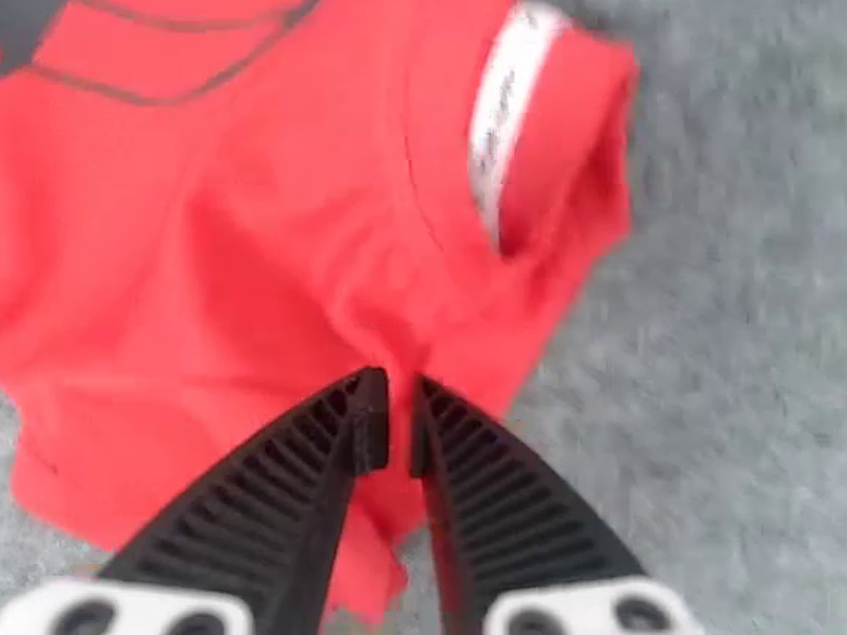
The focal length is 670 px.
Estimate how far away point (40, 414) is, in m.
0.178
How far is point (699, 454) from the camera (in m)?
0.211
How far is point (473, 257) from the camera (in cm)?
16.9
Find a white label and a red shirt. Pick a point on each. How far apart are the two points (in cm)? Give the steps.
White label: pixel (509, 103), depth ≈ 15.1 cm
Red shirt: pixel (242, 220), depth ≈ 16.9 cm
Difference in the image plane ≈ 7.0 cm
Depth difference = 16.9 - 15.1 = 1.8 cm
Total distance = sqrt(difference in the image plane^2 + depth difference^2) = sqrt(7.0^2 + 1.8^2) = 7.2 cm
